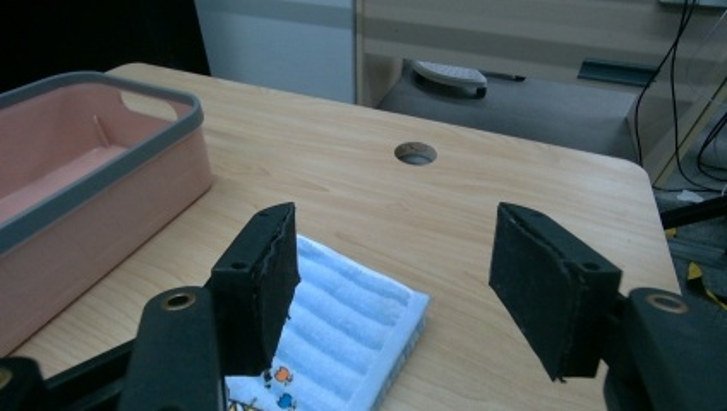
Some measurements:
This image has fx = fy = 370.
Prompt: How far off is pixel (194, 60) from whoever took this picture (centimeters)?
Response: It's 144.5 centimeters away.

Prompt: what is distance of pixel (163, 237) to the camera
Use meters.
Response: It's roughly 0.332 meters from the lens.

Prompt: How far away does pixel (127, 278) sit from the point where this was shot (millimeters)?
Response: I'd say 298 millimeters.

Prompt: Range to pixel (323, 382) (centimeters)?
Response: Depth: 22.4 centimeters.

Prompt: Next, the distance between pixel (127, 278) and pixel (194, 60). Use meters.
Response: Around 1.386 meters.

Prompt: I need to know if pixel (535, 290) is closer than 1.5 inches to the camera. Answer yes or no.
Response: No

